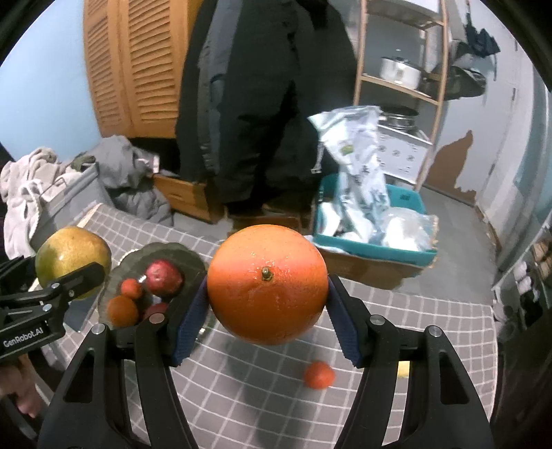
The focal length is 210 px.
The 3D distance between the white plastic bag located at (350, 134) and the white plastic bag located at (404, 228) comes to 0.281m.
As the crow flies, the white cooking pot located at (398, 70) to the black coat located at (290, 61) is 0.376m.
